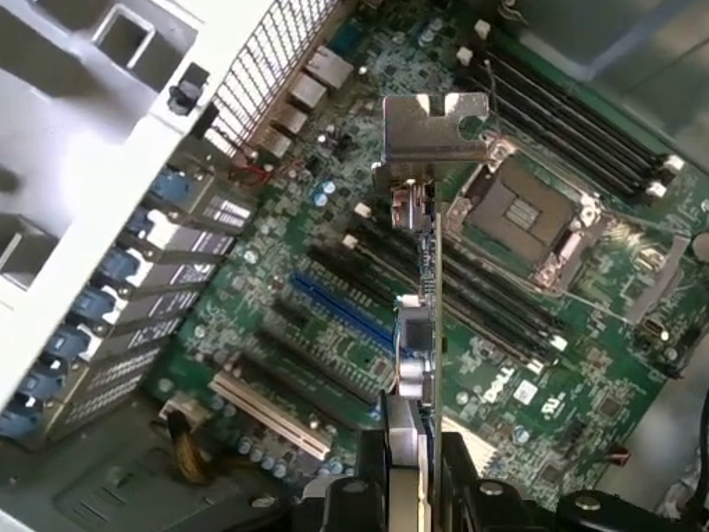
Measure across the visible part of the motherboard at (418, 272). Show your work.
Actual size ≈ 29.1 cm
Endpoints: (258, 177), (646, 407)
Size in pixels = √((646 − 258)² + (407 − 177)²) = 451 px
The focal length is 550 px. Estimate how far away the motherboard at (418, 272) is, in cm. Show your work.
Depth = focal length × actual size / size in pixels = 550 × 29.1 / 451 = 35.5 cm
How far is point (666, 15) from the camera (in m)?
0.26
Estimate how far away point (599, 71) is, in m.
0.33
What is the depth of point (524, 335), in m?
0.35
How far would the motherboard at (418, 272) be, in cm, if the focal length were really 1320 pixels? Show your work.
Depth = focal length × actual size / size in pixels = 1320 × 29.1 / 451 = 85.2 cm
